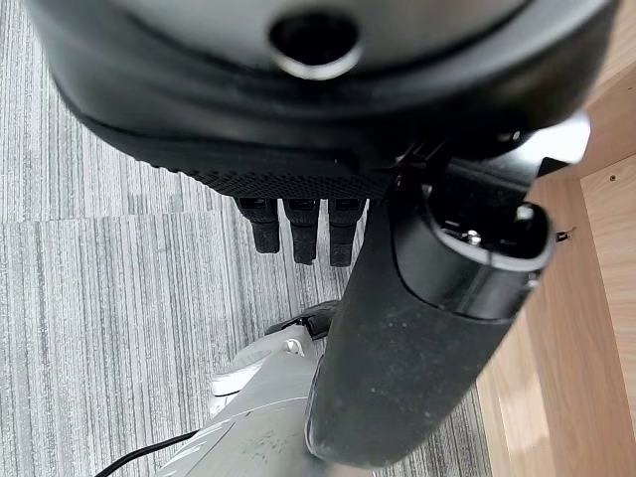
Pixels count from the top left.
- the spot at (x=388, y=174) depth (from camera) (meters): 0.065
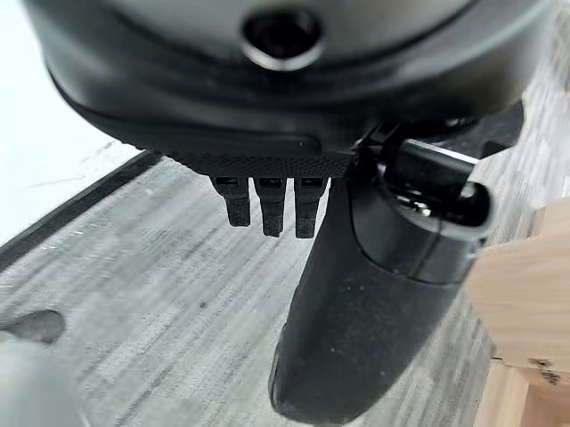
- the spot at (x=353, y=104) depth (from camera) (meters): 0.048
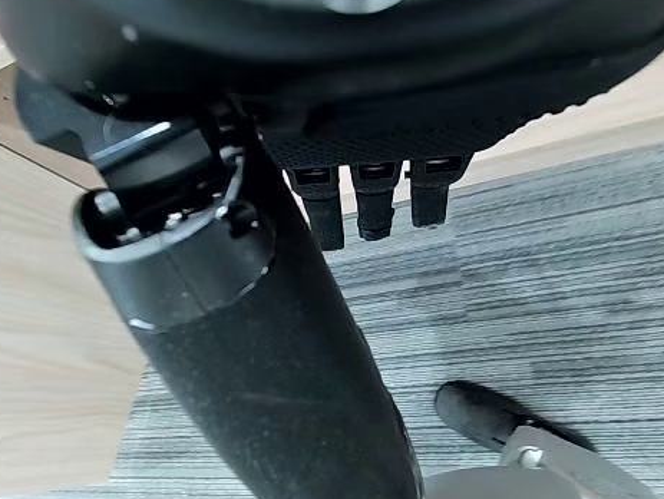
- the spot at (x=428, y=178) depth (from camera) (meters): 0.121
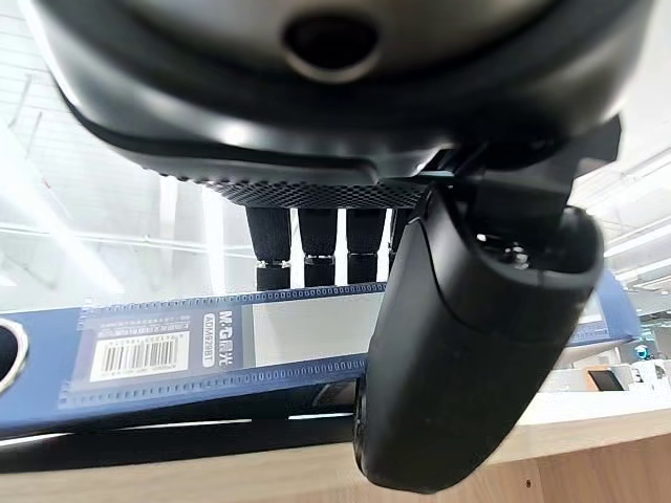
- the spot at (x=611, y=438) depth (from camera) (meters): 0.159
